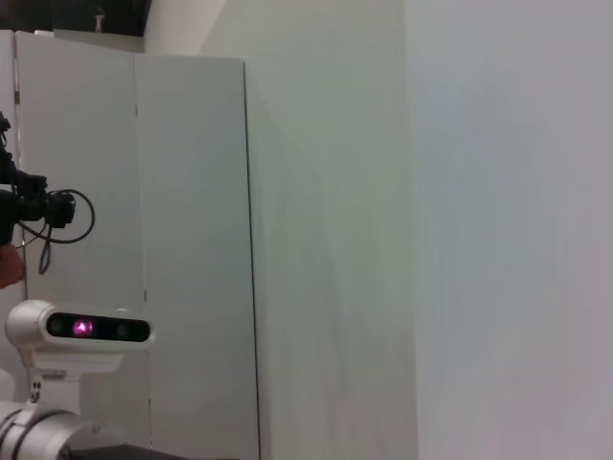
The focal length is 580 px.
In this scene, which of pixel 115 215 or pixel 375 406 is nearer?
pixel 375 406

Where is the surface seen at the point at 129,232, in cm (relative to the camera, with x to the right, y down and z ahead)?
(-42.2, 0.1, 133.9)

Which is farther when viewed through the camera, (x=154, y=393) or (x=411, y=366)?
(x=154, y=393)

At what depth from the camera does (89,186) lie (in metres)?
1.312

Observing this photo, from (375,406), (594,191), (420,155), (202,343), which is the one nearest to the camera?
(594,191)

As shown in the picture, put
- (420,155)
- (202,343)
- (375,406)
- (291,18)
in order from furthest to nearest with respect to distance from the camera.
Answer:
(202,343)
(291,18)
(375,406)
(420,155)

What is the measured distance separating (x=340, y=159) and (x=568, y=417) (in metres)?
0.610

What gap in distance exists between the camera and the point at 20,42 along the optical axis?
4.195ft

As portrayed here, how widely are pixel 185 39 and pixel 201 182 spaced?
3.126ft

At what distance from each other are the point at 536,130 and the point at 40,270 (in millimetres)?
1097

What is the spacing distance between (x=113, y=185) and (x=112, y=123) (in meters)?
0.144

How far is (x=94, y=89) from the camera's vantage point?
4.367 feet

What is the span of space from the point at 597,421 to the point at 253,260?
105.7cm

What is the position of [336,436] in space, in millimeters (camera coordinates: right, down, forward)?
(44, 383, 1091)

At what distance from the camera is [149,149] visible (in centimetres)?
136.5

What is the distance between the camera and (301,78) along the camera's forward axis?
1161mm

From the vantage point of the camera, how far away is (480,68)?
2.012 feet

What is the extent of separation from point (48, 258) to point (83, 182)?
183 millimetres

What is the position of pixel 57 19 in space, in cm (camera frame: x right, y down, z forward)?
(-134.2, -111.5, 307.7)

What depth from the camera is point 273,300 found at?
1352 mm

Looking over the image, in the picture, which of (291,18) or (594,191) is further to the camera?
(291,18)

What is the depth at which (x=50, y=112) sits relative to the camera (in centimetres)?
129.3

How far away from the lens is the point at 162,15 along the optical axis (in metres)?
2.539
